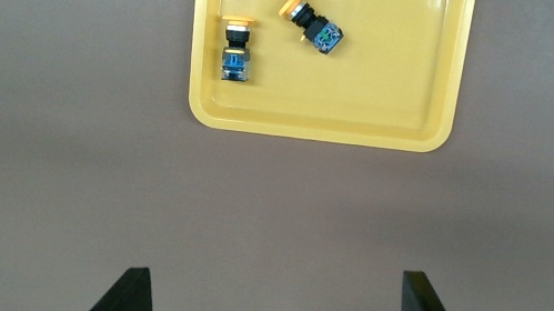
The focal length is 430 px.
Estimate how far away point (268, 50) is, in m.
0.553
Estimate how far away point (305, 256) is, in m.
0.602
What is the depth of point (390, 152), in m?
0.575
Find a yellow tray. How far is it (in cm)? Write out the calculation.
Pixel: (395, 99)
Edge pixels: (195, 13), (467, 46)
Size in pixels = √((467 − 195)² + (46 − 13)²) = 274 px
True size ≈ 33.7 cm
Distance from the camera = focal length × true size ÷ size in pixels = 430 × 33.7 ÷ 274 = 52.9 cm
